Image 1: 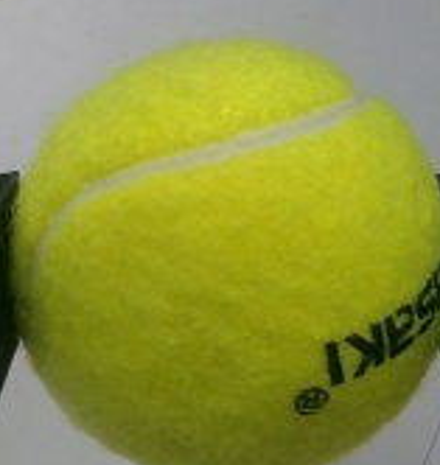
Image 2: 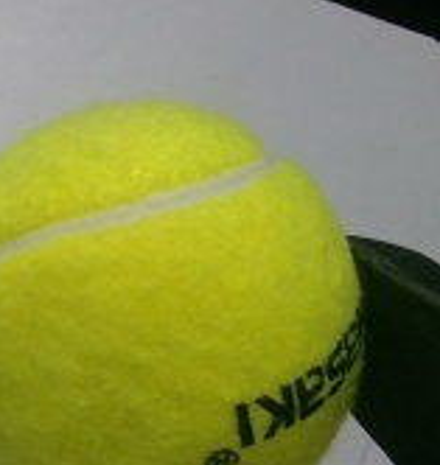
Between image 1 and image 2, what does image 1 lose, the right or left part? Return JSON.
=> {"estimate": "right"}
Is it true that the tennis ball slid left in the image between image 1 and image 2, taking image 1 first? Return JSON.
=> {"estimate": "yes"}
